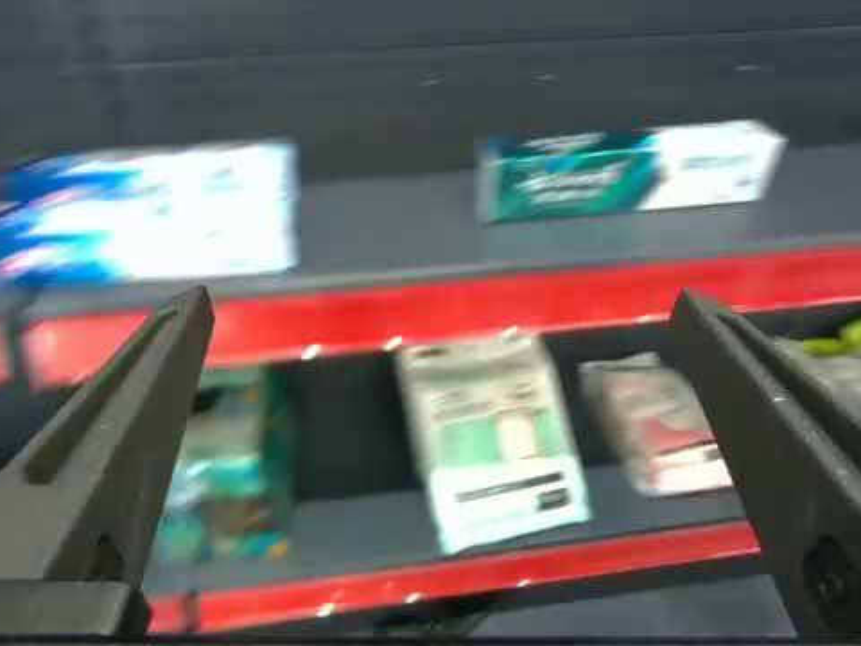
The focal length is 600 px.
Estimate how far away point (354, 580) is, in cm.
66.6
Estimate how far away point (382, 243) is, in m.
0.406
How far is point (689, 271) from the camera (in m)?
0.384
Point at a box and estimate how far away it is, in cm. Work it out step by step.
Location: (614, 171)
Edge pixels: (628, 131), (634, 211)
Span in pixels = √((634 − 628)² + (211 − 131)²) = 80 px
Real span ≈ 5.6 cm
Depth = focal length × real span ÷ span in pixels = 600 × 5.6 ÷ 80 = 42.0 cm
